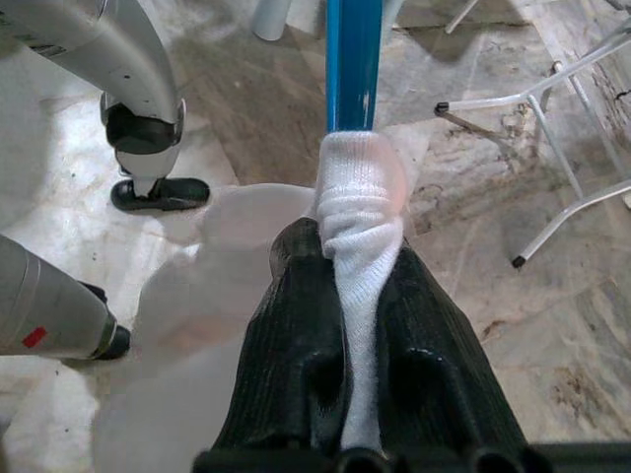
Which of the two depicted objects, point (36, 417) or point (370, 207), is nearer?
point (370, 207)

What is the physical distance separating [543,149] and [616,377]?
26.68 inches

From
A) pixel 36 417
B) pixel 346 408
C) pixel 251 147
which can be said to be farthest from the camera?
pixel 251 147

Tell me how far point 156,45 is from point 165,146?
0.464 feet

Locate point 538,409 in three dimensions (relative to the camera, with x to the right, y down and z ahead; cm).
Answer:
(55.4, 44.1, 98.6)

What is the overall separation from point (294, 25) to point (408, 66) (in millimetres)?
338

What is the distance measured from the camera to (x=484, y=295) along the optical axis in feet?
3.33

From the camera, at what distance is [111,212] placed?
798 millimetres

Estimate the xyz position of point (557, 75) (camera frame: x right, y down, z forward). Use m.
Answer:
(0.618, -0.393, 1.018)

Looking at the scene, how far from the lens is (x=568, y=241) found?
3.827ft

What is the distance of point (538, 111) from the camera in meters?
1.09

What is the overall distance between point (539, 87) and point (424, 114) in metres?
0.30

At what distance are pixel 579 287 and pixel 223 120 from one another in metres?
1.07

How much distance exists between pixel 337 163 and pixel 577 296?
1293mm

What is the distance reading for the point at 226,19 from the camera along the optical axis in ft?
3.24

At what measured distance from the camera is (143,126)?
45.2cm

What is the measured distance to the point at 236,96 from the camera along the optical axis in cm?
94.6

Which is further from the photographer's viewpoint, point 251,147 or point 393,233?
point 251,147

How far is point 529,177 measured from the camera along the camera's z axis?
3.879 ft

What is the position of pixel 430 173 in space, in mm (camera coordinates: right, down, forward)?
(307, -149, 1062)

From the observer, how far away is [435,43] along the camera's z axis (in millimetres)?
1190

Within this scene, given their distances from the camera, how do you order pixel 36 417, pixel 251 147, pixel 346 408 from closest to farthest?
pixel 346 408 < pixel 36 417 < pixel 251 147

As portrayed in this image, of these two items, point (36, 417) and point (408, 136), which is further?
point (408, 136)
